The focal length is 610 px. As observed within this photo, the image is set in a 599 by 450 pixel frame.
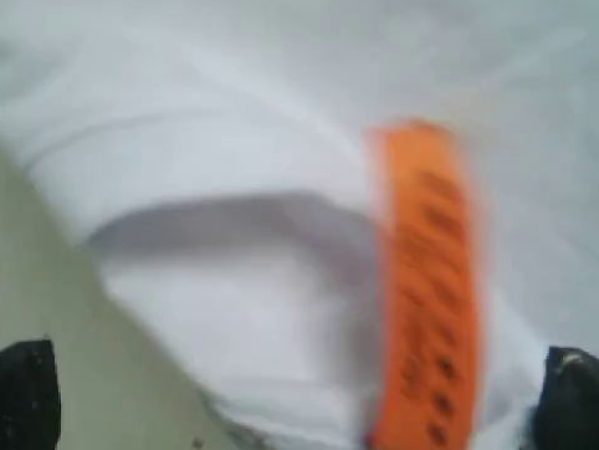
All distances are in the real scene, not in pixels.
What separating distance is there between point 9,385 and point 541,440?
9.7 cm

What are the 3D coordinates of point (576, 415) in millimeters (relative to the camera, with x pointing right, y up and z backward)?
(48, -33, -106)

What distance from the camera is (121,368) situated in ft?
0.688

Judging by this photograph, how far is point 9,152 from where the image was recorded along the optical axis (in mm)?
182

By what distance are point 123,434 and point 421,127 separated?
0.157 meters

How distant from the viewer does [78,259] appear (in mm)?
195

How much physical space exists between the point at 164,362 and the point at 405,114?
0.374 feet

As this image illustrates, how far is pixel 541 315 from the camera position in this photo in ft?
0.483

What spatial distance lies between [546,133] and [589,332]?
0.049m

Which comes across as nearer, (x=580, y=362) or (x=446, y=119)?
(x=580, y=362)

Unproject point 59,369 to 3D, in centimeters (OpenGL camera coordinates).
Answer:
(-8.7, -5.3, -22.4)

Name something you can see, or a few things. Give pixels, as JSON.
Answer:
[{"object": "orange tag", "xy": [424, 291]}]

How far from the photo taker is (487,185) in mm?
140

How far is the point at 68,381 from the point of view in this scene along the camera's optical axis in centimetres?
22.4

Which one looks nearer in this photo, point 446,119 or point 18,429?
point 18,429

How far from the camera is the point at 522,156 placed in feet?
0.443

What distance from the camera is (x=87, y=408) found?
0.742 feet

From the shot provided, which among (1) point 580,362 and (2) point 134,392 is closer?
(1) point 580,362
